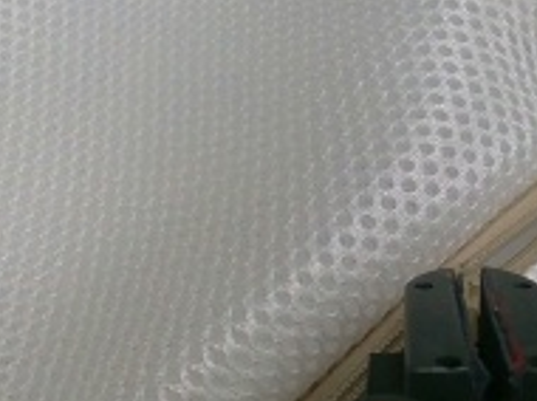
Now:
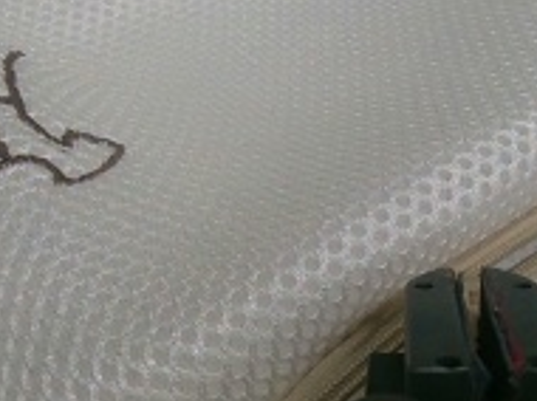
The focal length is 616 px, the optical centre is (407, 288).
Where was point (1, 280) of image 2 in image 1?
out of view
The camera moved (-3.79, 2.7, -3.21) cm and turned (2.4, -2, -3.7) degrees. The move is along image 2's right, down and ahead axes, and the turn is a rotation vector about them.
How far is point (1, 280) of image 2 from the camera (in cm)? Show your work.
Match in image 1: out of view, so can't triangulate
Depth ≈ 11.8 cm
